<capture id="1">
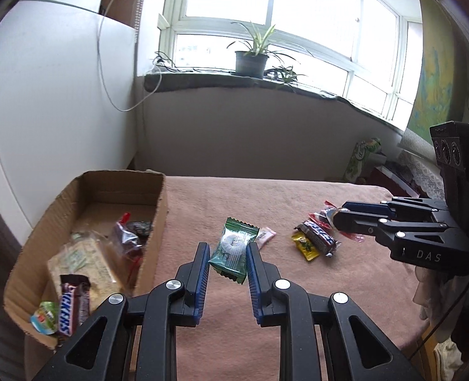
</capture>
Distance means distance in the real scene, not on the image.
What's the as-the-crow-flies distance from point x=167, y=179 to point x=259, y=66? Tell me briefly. Close to 63.7 centimeters.
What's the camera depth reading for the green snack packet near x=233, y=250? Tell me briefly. Depth: 11.9 centimeters.
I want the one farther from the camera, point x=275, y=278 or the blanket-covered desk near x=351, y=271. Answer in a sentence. The blanket-covered desk near x=351, y=271 is further away.
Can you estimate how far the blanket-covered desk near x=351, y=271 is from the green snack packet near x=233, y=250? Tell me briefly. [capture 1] Looks like 23.5 centimeters.
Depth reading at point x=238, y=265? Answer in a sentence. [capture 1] I'd estimate 11.1 centimeters.
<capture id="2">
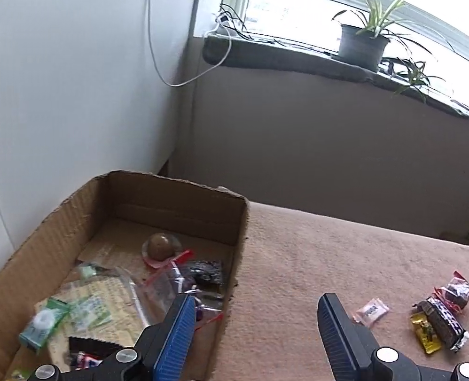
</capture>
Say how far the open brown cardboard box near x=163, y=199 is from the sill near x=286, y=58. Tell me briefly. Just about 54.1 centimeters.
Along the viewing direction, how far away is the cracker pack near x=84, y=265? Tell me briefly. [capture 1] Maybe 15.3 centimeters.
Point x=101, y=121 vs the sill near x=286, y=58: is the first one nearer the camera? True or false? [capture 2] true
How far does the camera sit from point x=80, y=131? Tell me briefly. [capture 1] Somewhere near 29.9 centimeters.
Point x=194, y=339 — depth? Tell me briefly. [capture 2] Depth: 20.6 centimeters.
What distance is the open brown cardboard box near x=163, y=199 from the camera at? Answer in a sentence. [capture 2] Its depth is about 30.2 centimeters.
